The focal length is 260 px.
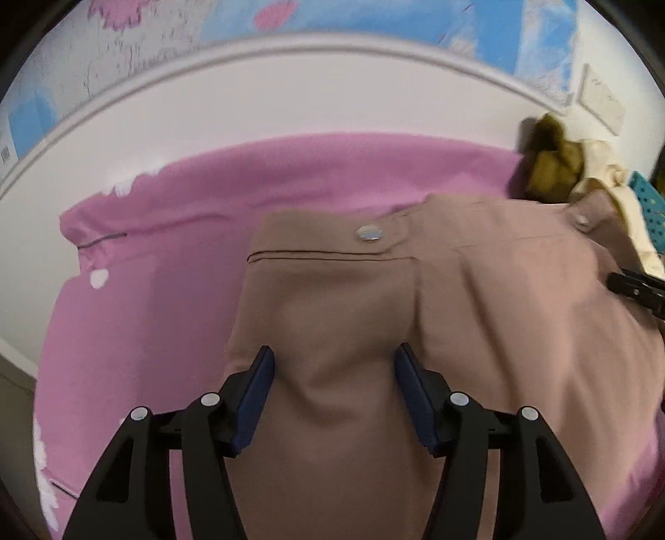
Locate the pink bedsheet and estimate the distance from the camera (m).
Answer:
(166, 270), 0.181 m

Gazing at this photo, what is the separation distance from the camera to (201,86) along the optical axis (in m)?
0.149

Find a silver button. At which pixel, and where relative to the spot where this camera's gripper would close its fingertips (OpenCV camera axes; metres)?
(368, 234), offset (0.019, -0.062, 0.008)

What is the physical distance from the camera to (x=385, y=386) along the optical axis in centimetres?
10.0

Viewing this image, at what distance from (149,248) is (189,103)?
0.140m

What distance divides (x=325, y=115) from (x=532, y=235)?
7.86 inches

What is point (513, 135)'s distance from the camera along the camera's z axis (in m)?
0.232

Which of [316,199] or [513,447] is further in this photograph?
[316,199]

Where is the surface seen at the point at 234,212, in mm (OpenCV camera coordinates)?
(-94, -68, 225)

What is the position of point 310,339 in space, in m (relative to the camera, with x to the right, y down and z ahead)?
(-0.010, 0.023, 0.106)

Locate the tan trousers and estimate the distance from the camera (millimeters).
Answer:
(416, 332), 109 millimeters

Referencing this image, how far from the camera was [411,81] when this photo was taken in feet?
0.592

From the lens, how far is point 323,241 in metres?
0.129

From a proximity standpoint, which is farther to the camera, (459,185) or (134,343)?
(459,185)

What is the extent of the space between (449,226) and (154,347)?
20.4 centimetres

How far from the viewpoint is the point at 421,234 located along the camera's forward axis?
14.1cm

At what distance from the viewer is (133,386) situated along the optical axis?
0.379ft

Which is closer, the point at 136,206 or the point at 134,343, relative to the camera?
the point at 134,343

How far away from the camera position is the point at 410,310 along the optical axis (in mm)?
114

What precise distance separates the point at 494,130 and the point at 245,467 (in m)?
0.378
